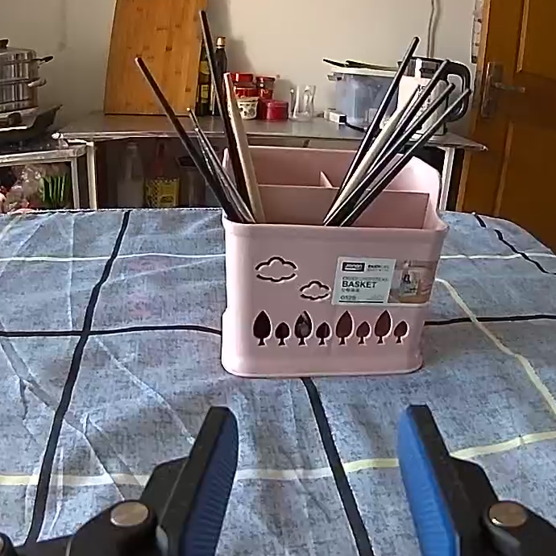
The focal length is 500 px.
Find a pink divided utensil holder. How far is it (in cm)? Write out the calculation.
Pixel: (320, 299)
Endpoints: (225, 261), (436, 265)
Size in pixels = √((436 - 225)² + (265 - 261)²) = 211 px
True size ≈ 13.7 cm
Distance from the camera = focal length · true size / size in pixels = 500 · 13.7 / 211 = 32.5 cm
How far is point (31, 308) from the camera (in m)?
0.377
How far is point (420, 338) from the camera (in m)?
0.354
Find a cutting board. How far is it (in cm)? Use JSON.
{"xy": [154, 22], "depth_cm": 136.9}
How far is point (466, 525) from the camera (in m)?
0.076
